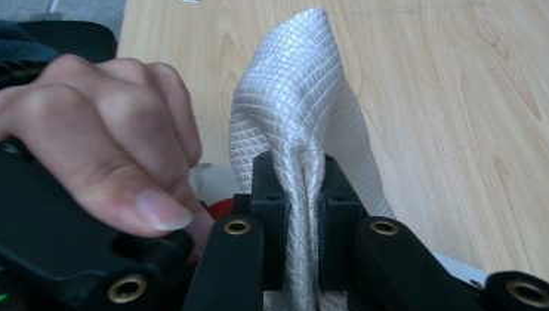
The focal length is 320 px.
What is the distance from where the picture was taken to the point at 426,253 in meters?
0.063

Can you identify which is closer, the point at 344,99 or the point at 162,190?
the point at 162,190

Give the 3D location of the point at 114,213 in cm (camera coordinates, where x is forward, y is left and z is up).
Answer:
(7.8, 4.0, -1.5)

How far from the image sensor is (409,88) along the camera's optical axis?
318mm

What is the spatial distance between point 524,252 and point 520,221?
0.96 inches

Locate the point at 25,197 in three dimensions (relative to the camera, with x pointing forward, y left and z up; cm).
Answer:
(7.9, 6.4, -1.1)

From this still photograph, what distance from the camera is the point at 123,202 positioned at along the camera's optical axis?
79 millimetres

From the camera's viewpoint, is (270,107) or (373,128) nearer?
(270,107)

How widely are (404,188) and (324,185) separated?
21.0 cm

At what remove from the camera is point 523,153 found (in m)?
0.285

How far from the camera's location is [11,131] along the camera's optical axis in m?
0.083

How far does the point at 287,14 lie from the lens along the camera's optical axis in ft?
1.201

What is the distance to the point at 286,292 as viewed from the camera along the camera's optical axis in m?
0.078

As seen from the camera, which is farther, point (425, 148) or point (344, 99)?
point (425, 148)

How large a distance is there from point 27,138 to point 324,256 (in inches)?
3.17

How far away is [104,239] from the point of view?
3.11 inches

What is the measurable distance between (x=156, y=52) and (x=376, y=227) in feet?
1.082

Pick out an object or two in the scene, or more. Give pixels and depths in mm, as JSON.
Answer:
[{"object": "cloth", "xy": [305, 126], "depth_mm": 88}]
